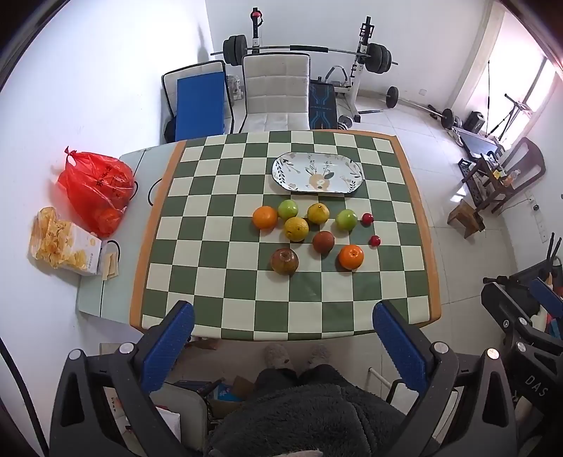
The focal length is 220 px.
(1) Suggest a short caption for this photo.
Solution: Robot arms at a checkered table
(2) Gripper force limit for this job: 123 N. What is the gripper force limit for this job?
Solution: The gripper force limit is 123 N.
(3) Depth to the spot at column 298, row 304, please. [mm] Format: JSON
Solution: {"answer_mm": 493}
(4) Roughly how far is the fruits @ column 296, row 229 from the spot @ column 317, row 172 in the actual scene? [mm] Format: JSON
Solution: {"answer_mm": 231}
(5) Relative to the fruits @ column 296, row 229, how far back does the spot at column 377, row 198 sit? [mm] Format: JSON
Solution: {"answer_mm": 101}
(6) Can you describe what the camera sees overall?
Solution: A table with a green and white checkered cloth holds a group of round, fruit-like items and a patterned oval tray. Dark robot arms with blue parts reach in from the bottom and right, and a person's legs and shoes show below the table. Chairs, a barbell on a rack and other items stand around the room.
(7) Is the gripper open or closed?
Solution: The grippers look open
